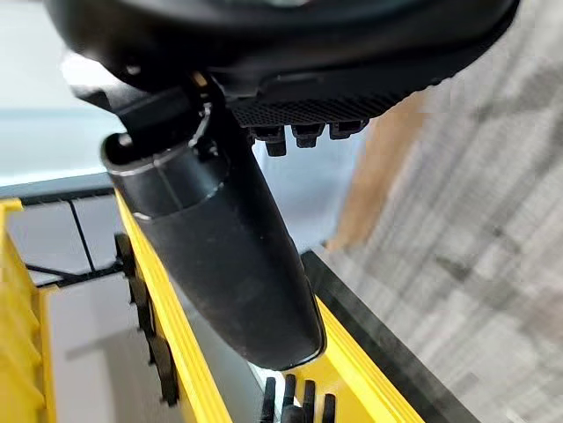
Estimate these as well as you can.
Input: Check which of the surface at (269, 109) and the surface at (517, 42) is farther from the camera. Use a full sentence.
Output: Comparing the surface at (517, 42) and the surface at (269, 109), the more distant object is the surface at (517, 42).
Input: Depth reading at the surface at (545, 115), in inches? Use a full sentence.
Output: Measured from the camera, the surface at (545, 115) is 19.4 inches away.
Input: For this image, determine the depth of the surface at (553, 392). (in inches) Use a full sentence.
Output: From where the picture was taken, the surface at (553, 392) is about 21.6 inches away.
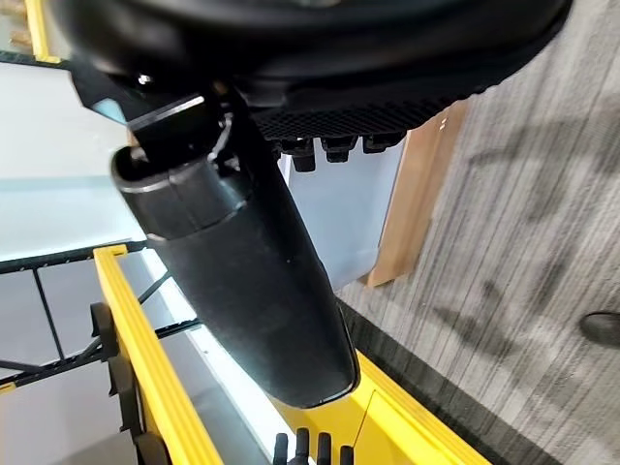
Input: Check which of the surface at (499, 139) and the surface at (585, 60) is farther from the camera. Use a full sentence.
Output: Comparing the surface at (585, 60) and the surface at (499, 139), the more distant object is the surface at (499, 139).
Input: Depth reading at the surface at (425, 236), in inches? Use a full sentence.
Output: Measured from the camera, the surface at (425, 236) is 29.0 inches away.
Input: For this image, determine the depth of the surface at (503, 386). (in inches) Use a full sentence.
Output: From where the picture was taken, the surface at (503, 386) is about 25.6 inches away.
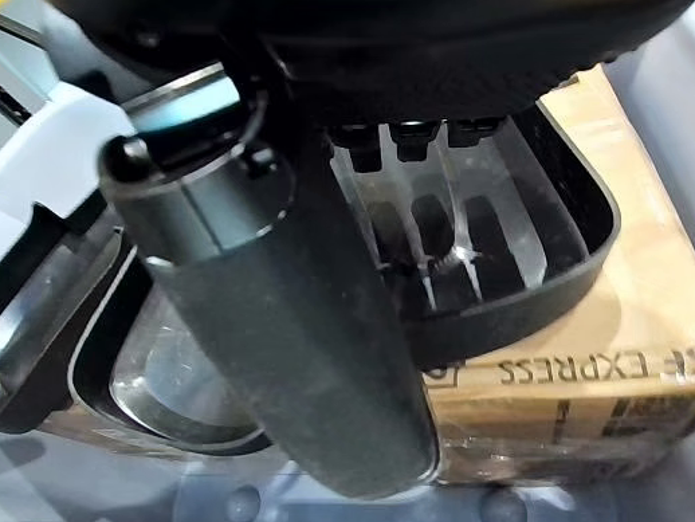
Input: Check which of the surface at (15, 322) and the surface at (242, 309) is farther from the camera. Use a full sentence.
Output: Comparing the surface at (242, 309) and the surface at (15, 322), the more distant object is the surface at (15, 322).
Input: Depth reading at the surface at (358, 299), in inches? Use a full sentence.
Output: Measured from the camera, the surface at (358, 299) is 3.0 inches away.
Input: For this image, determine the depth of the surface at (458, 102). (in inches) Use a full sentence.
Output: From where the picture was taken, the surface at (458, 102) is about 2.7 inches away.
